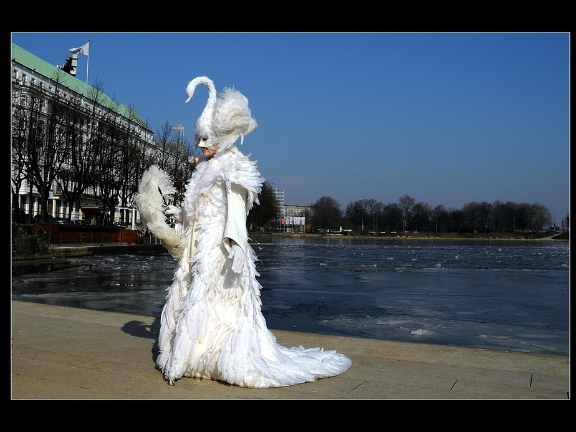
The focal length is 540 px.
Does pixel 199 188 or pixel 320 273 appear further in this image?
pixel 320 273

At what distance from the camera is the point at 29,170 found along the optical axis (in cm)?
3454

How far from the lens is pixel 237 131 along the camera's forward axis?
15.4ft

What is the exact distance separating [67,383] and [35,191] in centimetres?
6326

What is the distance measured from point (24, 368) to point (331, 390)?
274 cm

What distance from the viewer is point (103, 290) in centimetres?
1316

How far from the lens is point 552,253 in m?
40.9

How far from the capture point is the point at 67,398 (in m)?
3.93

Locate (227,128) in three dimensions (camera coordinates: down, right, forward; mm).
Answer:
(-756, -517, 4659)

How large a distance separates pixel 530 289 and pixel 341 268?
857cm

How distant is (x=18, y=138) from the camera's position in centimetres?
3345

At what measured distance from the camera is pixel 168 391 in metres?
4.11

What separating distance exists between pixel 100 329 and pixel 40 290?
6770 millimetres

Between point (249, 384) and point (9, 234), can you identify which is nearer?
point (9, 234)

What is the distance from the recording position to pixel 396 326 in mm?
8500

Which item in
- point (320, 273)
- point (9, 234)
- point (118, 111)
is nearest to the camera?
point (9, 234)

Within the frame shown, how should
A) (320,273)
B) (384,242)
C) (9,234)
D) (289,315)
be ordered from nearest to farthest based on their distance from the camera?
1. (9,234)
2. (289,315)
3. (320,273)
4. (384,242)

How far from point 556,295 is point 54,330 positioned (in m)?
11.8

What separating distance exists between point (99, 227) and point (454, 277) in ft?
96.4

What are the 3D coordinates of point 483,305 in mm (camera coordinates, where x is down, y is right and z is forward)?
(1901, 4139, 11450)

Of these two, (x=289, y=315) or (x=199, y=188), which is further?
(x=289, y=315)

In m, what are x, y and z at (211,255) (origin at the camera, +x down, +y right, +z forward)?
(0.32, -0.64, 4.48)

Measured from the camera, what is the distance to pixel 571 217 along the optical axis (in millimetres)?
3443
